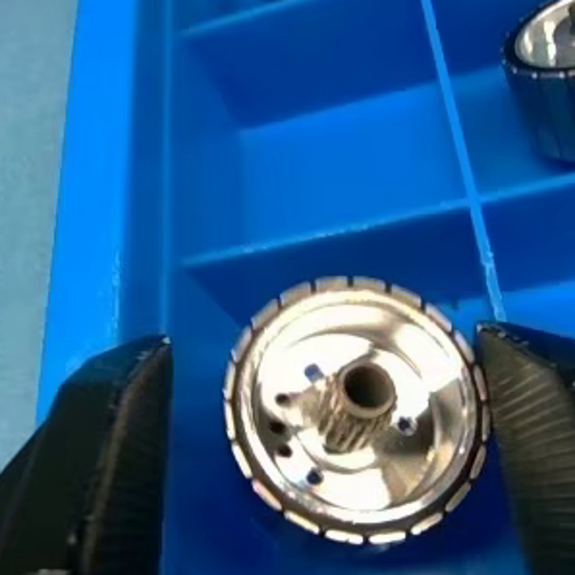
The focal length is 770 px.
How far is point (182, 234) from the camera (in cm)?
13.6
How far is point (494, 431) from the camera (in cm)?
10.0
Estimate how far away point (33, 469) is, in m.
0.072
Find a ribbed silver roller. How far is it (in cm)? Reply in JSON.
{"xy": [355, 390], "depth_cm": 11.4}
